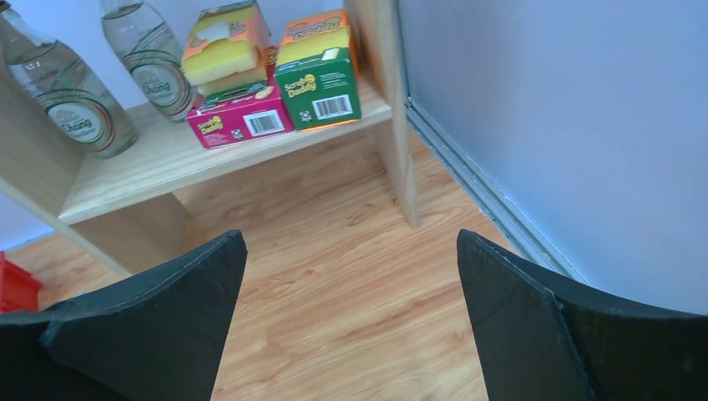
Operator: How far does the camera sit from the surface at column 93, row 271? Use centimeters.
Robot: approx. 61.3 centimeters
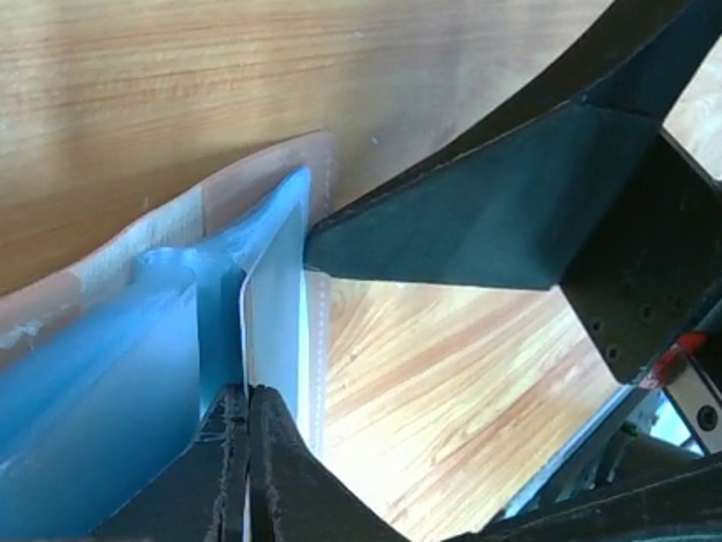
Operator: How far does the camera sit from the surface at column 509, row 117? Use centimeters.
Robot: approx. 18.4 centimeters
